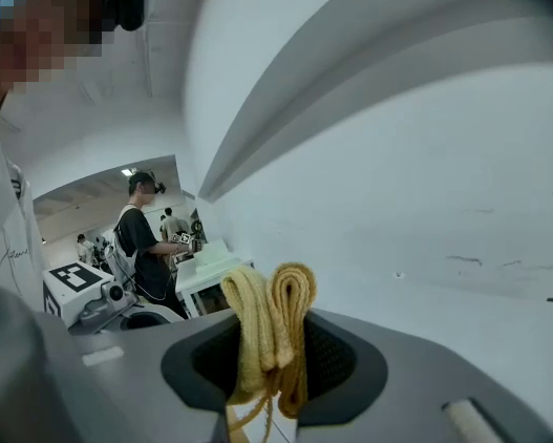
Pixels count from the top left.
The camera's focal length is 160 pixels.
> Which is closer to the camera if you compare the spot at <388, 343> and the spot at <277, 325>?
The spot at <388, 343>
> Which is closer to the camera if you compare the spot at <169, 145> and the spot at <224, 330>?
The spot at <224, 330>
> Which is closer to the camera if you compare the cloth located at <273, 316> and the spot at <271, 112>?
The cloth located at <273, 316>
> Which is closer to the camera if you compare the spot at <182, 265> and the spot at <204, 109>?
The spot at <204, 109>
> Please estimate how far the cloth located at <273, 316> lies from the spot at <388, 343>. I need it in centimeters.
6.0cm
